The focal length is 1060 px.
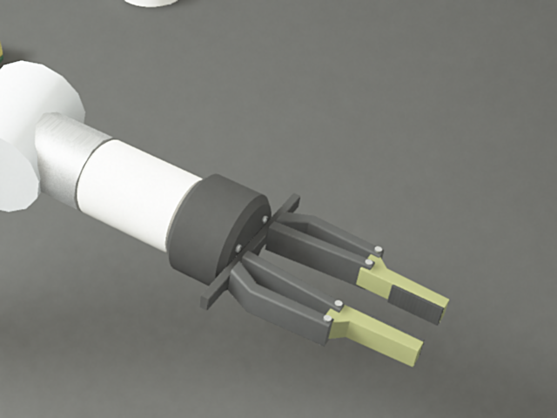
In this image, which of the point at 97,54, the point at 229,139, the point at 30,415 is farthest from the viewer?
the point at 97,54

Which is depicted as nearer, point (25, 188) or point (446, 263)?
point (25, 188)

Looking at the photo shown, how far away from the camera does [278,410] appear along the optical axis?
32.77 inches

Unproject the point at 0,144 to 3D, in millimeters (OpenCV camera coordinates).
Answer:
(-179, -42, 681)

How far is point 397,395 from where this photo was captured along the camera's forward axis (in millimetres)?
845

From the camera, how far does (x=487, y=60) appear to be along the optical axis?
1.18 meters

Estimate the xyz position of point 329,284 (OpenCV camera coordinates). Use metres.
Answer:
(0.045, 0.066, 0.931)

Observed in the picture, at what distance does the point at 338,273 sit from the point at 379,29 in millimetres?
605

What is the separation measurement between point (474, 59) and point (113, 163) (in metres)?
0.61

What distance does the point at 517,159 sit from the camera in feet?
3.47

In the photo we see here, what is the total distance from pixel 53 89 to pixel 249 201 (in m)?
0.17

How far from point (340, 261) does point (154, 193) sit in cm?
12.5

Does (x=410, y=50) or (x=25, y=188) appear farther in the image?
(x=410, y=50)

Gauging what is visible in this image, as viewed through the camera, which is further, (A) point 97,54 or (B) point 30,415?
(A) point 97,54

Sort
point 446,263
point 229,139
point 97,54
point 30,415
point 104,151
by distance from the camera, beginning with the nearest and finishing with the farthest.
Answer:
point 104,151 → point 30,415 → point 446,263 → point 229,139 → point 97,54

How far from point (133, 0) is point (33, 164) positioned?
0.59m

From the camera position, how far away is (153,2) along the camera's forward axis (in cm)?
123.4

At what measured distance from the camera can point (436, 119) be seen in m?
1.10

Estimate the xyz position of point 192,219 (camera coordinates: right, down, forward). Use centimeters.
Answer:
(-5.3, 0.7, 65.2)

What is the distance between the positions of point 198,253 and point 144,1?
0.65 m

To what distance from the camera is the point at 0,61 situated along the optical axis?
1154 millimetres

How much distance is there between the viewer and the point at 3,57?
115.8cm

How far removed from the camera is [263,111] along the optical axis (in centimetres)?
110.6
